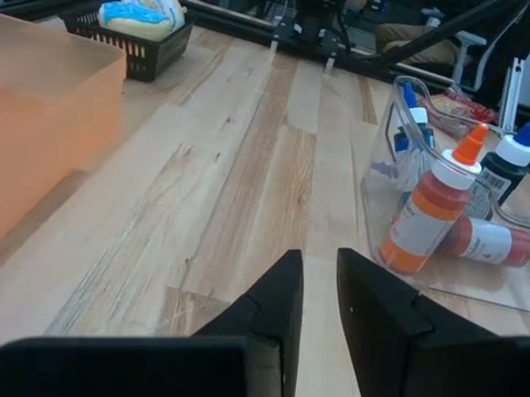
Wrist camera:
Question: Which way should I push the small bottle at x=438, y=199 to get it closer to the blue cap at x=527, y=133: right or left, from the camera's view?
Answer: right

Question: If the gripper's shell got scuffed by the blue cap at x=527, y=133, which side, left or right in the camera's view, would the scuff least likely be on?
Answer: left

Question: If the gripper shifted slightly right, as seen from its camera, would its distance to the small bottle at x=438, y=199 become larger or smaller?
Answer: smaller

